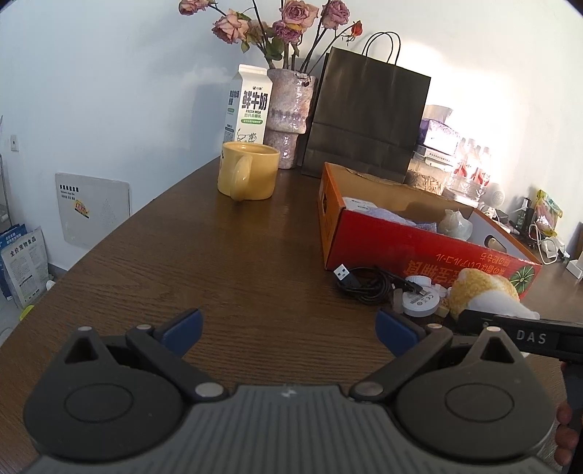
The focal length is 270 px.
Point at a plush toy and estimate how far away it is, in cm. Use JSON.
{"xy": [476, 290], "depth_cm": 20.8}
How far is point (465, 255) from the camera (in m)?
0.261
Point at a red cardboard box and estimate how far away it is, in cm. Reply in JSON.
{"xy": [355, 239], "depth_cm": 26.3}
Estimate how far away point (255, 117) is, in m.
0.540
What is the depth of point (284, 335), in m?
0.198
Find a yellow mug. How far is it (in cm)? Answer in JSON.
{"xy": [247, 171], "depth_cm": 36.0}
